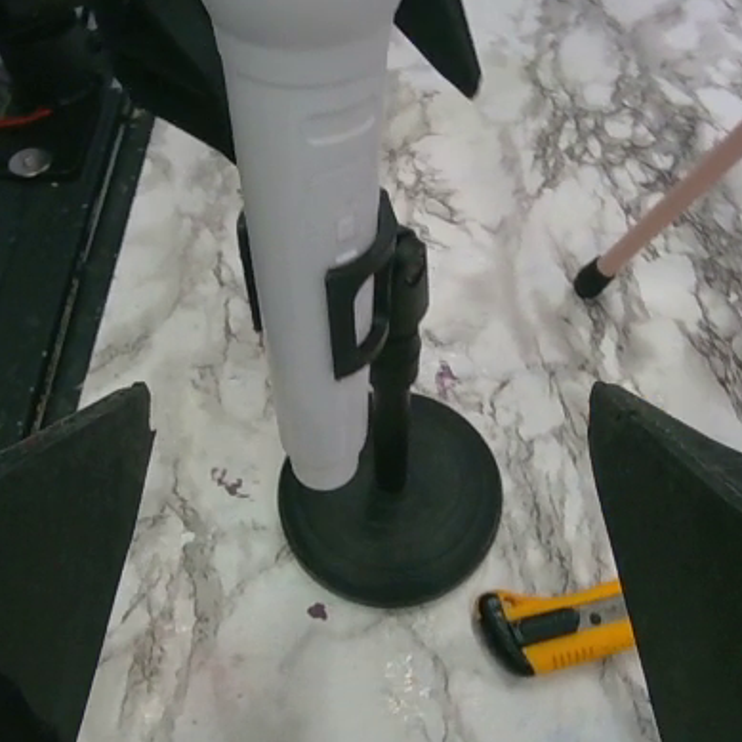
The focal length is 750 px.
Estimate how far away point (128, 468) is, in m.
0.137
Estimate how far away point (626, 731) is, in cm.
32.6
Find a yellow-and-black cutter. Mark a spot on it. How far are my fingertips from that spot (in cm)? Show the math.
Where the fingertips would meet: pixel (365, 407), depth ~ 14.9 cm
Yellow-and-black cutter: pixel (535, 636), depth ~ 33.2 cm
Ahead = object depth - fingertip depth = 33.2 - 14.9 = 18.3 cm
Right of the fingertips ~ 6.8 cm
Down from the fingertips ~ 12.6 cm
Distance = sqrt(ahead**2 + right**2 + down**2) = sqrt(18.3**2 + 6.8**2 + 12.6**2) = 23.2 cm
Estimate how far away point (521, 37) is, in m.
0.657
